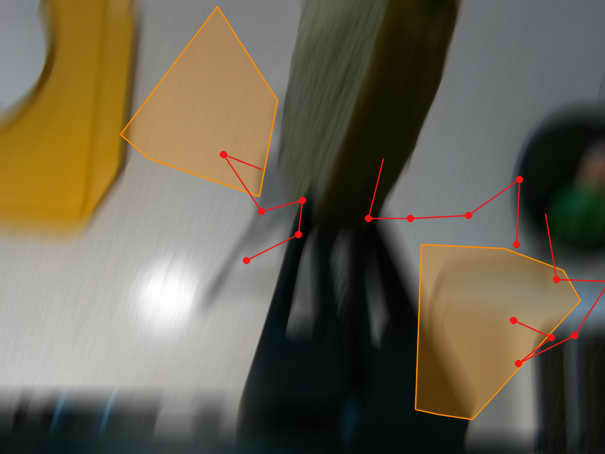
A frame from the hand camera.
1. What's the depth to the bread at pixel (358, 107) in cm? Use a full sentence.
The z-distance from the camera to the bread at pixel (358, 107) is 7.3 centimetres.
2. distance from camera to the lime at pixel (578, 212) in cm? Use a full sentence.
The picture puts the lime at pixel (578, 212) at a depth of 50.0 centimetres.
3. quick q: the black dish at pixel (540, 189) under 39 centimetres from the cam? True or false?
False.
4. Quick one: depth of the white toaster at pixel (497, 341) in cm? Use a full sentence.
The white toaster at pixel (497, 341) appears at a camera distance of 39.6 centimetres.
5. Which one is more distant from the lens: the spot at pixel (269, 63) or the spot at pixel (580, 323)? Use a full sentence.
Comparing the spot at pixel (580, 323) and the spot at pixel (269, 63), the more distant object is the spot at pixel (269, 63).
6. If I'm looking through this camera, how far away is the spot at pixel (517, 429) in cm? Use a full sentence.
The distance from the camera to the spot at pixel (517, 429) comes out to 37.6 centimetres.
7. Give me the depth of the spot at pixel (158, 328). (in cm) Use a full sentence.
Looking through the camera, the spot at pixel (158, 328) is about 45.7 centimetres away.
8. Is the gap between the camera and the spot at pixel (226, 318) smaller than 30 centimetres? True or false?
False.
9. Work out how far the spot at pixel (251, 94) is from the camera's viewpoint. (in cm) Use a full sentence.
The distance from the camera to the spot at pixel (251, 94) is 47.7 centimetres.
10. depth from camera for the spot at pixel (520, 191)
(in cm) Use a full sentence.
The distance between the lens and the spot at pixel (520, 191) is 53.8 centimetres.
